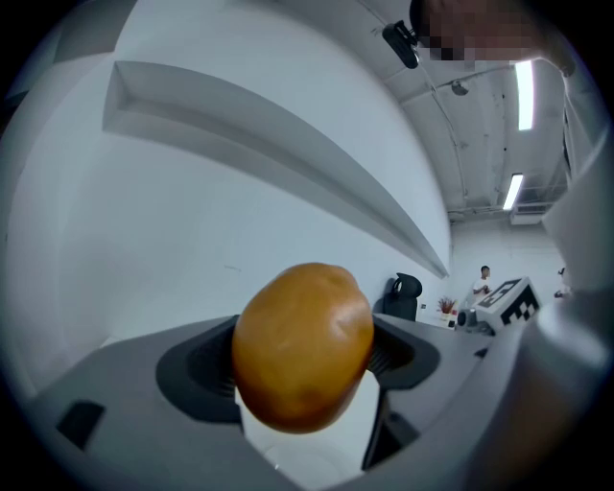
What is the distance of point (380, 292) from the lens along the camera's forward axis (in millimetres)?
819

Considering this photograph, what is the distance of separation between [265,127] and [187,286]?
1.660 feet

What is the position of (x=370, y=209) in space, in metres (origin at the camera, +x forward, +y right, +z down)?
(0.751, 0.353, -0.201)

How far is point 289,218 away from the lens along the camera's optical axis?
1.553 feet

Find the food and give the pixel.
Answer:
(303, 346)

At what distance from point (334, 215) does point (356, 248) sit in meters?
0.205

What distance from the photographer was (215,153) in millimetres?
335

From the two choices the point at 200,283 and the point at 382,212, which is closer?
the point at 200,283

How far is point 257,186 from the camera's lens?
1.349 ft

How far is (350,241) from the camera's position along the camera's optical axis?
648 millimetres

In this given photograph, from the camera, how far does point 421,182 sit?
1.026 metres

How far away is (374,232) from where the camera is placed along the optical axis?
77.2cm

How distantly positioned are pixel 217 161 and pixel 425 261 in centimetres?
214.1

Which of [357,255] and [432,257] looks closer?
[357,255]

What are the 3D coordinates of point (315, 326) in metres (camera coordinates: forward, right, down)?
(0.047, 0.003, 0.028)

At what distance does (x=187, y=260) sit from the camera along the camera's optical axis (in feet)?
1.009

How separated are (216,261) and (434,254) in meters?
2.053

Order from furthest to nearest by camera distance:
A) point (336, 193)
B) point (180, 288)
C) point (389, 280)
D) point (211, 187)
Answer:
1. point (389, 280)
2. point (336, 193)
3. point (211, 187)
4. point (180, 288)
